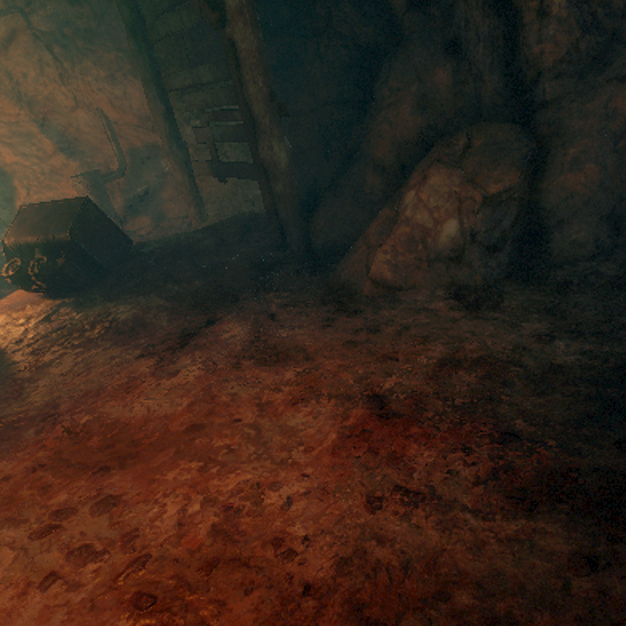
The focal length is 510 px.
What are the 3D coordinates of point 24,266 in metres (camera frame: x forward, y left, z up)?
(8.33, 4.33, 0.62)

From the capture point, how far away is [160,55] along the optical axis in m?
10.3

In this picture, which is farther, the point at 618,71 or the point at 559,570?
the point at 618,71

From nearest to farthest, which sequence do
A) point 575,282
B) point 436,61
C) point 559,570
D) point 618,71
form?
point 559,570 < point 575,282 < point 618,71 < point 436,61

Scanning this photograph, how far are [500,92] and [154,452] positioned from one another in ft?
18.0

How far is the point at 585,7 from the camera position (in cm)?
569

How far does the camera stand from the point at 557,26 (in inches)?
222

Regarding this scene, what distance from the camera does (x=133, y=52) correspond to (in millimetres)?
9301

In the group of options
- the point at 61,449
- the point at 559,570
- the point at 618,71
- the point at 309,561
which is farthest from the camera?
the point at 618,71

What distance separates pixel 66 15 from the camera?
10.7 metres

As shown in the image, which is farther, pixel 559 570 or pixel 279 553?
pixel 279 553

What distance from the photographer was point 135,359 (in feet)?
18.6

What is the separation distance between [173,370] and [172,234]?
5.46m

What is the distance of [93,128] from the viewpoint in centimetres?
1153

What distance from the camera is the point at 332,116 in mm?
8218

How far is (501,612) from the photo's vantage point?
7.01ft

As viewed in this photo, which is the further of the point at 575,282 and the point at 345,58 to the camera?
the point at 345,58

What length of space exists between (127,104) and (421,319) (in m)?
8.26

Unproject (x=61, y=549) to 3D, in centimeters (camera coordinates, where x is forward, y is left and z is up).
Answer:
(325, 162, -155)

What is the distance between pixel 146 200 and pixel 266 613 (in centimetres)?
1044

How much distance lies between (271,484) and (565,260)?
4.14m

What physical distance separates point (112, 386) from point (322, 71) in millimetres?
5684

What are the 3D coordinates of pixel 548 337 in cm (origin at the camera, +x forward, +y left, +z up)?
(422, -200, -22)
